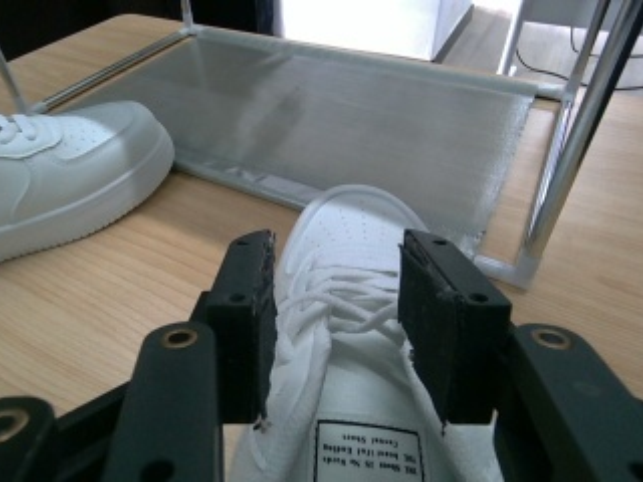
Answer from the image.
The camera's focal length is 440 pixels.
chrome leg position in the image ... x=579, y=129
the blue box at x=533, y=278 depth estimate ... No blue box visible.
